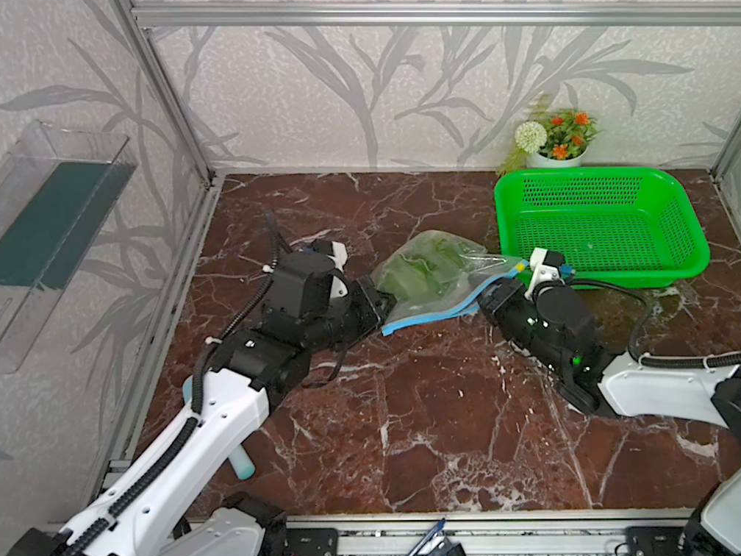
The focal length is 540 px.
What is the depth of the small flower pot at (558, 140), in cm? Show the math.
True size ~ 11.8 cm
Edge pixels: (550, 113), (567, 168)
Size in the image = sqrt((567 - 550)**2 + (168 - 113)**2) = 58 px
Depth = focal length * true size / size in the image = 540 * 11.8 / 58 = 109.9 cm
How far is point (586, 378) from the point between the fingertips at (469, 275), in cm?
25.3
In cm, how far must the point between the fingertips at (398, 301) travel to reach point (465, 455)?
27.3
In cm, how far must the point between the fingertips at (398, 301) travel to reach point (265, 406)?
28.4
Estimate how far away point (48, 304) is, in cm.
63.3
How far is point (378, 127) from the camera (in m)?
1.18
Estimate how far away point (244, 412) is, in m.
0.51
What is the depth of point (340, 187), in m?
1.22
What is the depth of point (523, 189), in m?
1.11
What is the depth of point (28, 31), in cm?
75.1
